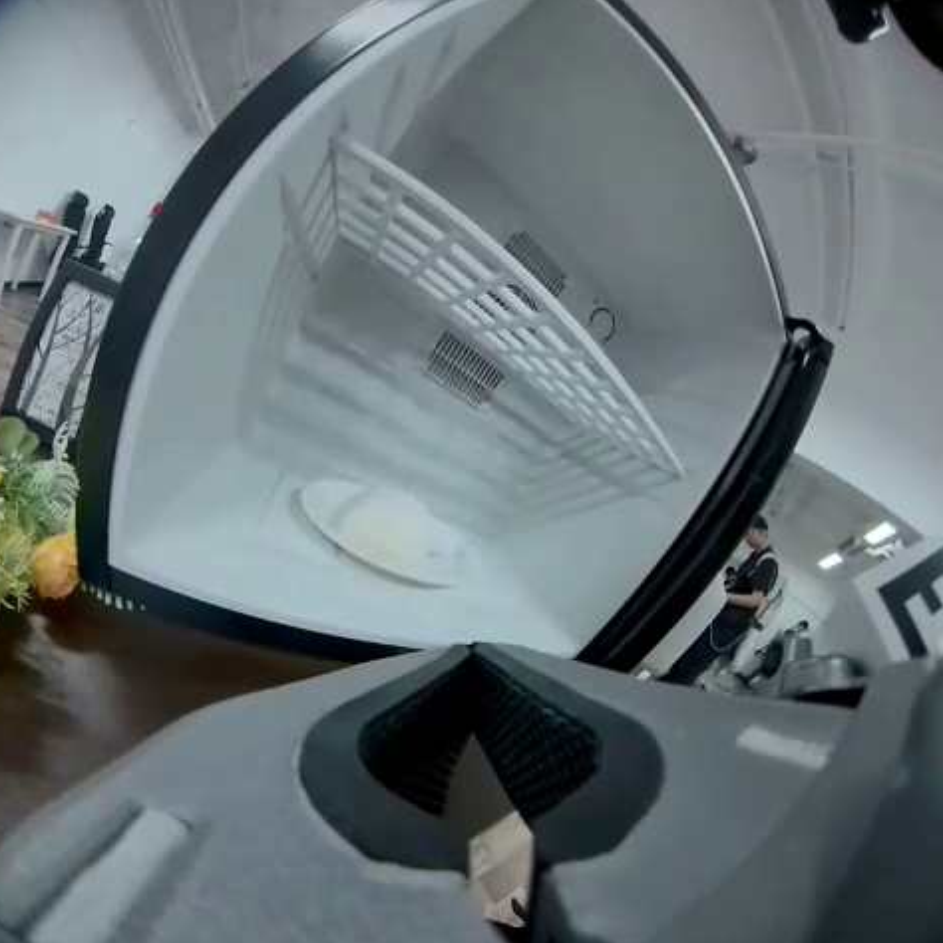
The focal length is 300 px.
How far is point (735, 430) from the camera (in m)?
0.238
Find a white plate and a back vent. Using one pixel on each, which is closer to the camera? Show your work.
White plate: pixel (325, 500), depth ≈ 22.3 cm
Back vent: pixel (456, 365), depth ≈ 31.8 cm
Depths: 22.3 < 31.8
Closer to the camera: white plate
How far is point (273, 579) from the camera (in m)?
0.150
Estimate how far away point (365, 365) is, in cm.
28.1
